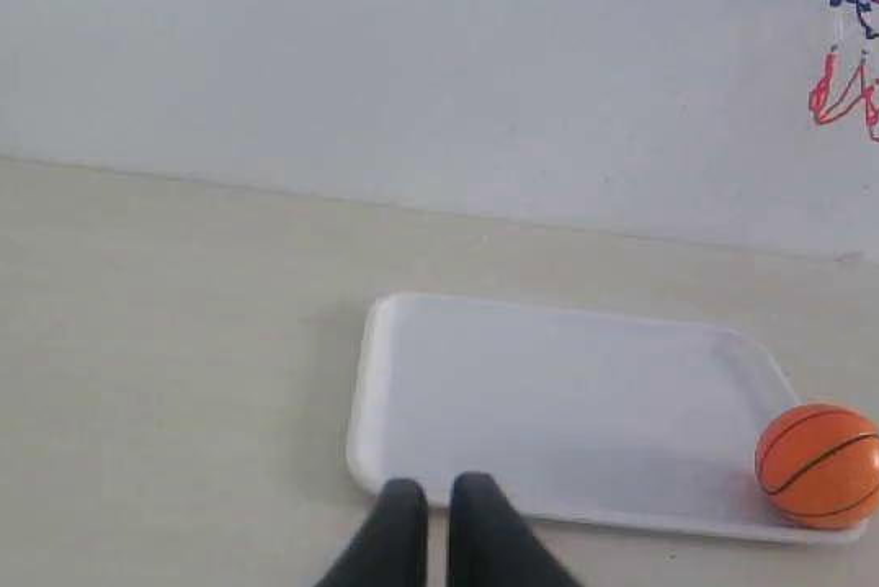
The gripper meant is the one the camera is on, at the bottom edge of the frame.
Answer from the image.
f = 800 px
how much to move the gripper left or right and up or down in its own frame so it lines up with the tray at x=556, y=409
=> right by 6.6 cm / down by 11.9 cm
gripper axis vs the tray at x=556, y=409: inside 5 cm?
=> nope
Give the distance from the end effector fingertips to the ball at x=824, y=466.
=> 30.6 cm
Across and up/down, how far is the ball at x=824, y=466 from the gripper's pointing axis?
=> right by 17.4 cm / down by 10.5 cm
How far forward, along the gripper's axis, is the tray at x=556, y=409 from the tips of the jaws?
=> 32.0 cm
